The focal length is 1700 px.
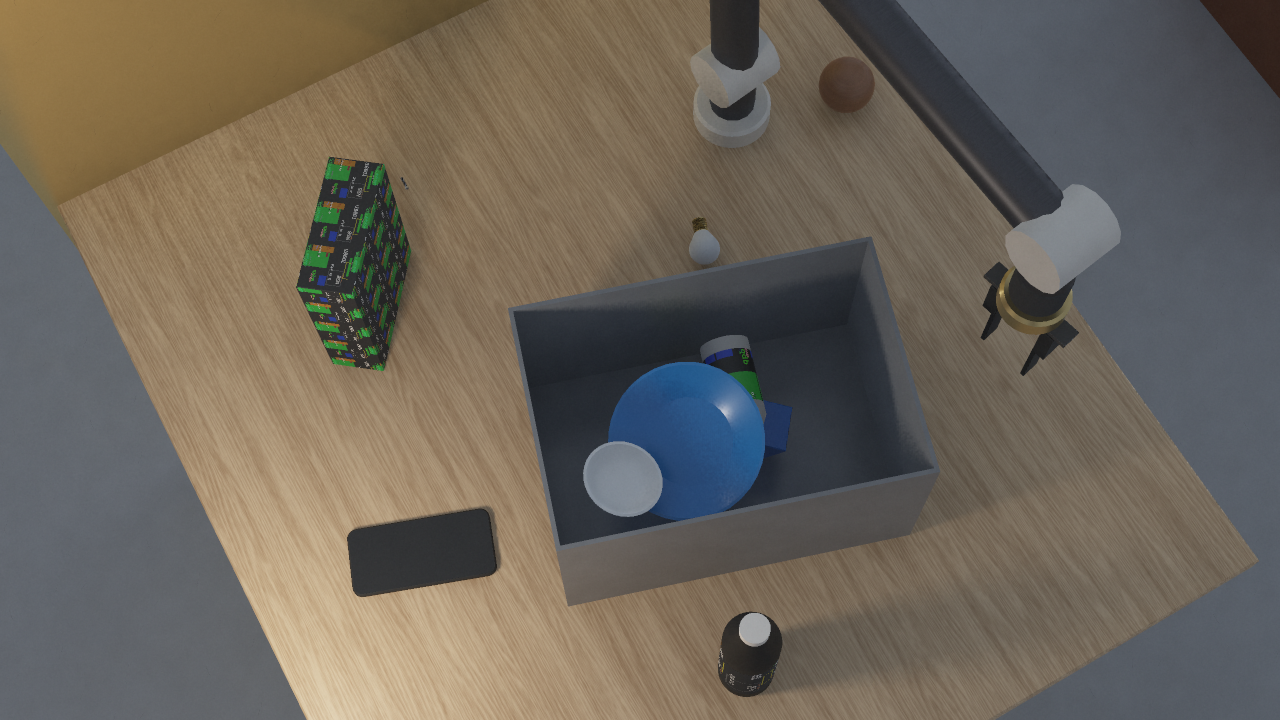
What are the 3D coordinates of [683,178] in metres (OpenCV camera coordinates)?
(0.052, -0.216, 2.025)

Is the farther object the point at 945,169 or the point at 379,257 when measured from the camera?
the point at 945,169

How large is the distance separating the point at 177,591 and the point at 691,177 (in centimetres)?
121.9

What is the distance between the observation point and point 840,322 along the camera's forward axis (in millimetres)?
1939

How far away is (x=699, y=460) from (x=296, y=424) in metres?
0.481

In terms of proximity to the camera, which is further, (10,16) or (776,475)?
(776,475)

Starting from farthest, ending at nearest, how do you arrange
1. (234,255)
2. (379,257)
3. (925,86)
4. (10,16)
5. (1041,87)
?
(1041,87)
(234,255)
(379,257)
(10,16)
(925,86)

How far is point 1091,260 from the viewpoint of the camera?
154.1cm

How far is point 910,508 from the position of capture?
1.757 m

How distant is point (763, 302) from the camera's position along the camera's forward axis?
1.838 m

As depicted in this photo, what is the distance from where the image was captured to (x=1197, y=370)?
9.358 feet

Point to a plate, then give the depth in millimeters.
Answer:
[693, 436], 1740 millimeters

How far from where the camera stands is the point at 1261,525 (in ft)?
9.024

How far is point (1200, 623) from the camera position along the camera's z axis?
105.98 inches

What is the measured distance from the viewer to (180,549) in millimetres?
2757

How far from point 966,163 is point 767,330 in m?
0.411

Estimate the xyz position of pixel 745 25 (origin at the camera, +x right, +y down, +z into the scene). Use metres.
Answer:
(0.114, -0.362, 1.841)

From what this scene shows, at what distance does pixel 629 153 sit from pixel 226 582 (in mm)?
1129

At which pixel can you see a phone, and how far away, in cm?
(421,552), 184.9 cm
